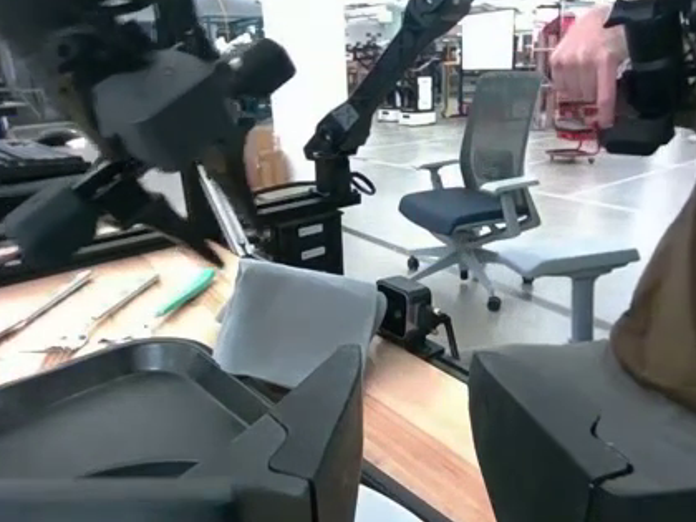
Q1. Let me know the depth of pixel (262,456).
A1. 6.3cm

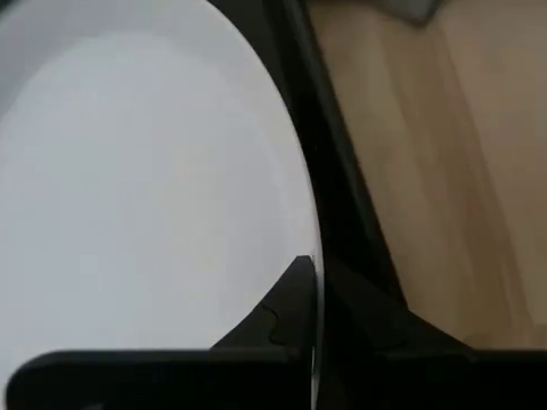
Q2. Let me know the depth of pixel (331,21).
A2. 22.5cm

